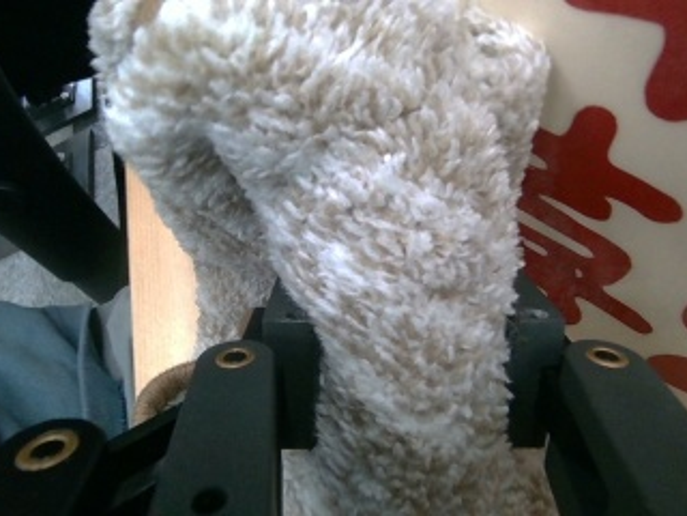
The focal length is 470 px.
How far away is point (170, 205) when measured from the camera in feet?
0.321

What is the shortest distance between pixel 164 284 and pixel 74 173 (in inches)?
48.38

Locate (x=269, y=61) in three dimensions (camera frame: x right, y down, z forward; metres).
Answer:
(-0.011, -0.030, 0.071)

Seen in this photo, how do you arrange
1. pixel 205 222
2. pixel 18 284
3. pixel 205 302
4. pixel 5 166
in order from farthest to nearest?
1. pixel 18 284
2. pixel 5 166
3. pixel 205 302
4. pixel 205 222

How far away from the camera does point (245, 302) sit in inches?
4.96

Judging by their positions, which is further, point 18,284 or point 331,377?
point 18,284

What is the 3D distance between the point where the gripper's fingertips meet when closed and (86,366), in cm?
14.1

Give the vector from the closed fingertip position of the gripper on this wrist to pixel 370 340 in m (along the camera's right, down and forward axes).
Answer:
(-0.007, 0.005, -0.037)

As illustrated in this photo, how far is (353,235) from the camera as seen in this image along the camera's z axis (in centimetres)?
7.5

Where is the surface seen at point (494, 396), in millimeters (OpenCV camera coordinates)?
(26, 23, 78)

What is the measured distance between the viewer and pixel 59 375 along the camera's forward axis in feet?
0.595

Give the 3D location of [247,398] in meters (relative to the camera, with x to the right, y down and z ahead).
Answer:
(-0.013, 0.019, 0.064)

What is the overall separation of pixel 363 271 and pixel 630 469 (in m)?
0.043

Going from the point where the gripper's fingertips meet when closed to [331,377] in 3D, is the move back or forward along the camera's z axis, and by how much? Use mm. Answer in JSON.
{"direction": "back", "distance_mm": 33}

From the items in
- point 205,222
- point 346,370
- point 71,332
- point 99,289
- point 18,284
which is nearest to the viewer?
point 346,370

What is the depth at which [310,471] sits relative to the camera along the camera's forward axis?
0.087 meters

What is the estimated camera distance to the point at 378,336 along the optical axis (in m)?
0.074

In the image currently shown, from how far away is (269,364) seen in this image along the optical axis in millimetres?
72

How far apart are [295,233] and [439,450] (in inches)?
1.70

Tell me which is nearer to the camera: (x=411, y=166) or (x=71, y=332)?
(x=411, y=166)

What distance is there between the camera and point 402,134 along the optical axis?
7.3cm

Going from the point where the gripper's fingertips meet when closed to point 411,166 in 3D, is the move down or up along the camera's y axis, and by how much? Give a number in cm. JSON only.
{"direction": "up", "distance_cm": 2.3}

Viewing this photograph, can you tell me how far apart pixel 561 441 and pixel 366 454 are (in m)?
0.032

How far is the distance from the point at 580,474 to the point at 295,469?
50mm

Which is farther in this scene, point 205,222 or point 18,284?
point 18,284

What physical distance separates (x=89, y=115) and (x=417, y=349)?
1485 mm

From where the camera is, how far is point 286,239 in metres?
0.079
